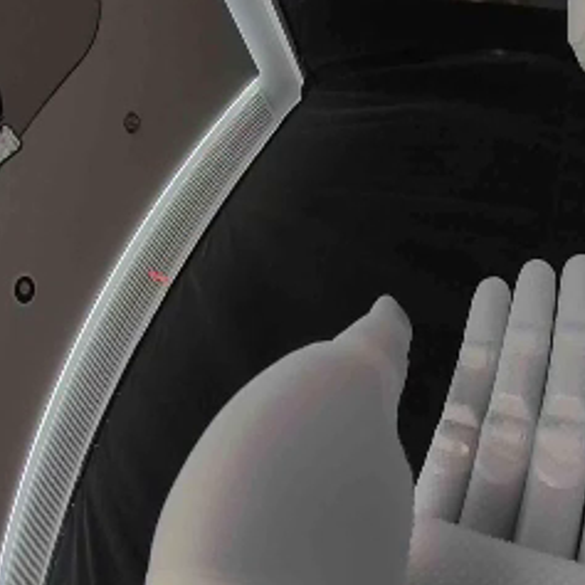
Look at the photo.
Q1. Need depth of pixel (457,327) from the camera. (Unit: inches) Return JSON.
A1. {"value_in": 25.1}

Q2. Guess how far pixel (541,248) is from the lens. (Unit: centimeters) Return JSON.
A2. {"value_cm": 59.8}

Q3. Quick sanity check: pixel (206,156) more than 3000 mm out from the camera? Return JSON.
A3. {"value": false}

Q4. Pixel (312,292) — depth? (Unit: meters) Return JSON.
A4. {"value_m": 0.919}

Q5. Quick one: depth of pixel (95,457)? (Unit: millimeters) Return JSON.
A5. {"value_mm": 1114}

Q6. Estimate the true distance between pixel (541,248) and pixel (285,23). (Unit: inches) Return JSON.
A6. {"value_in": 55.1}

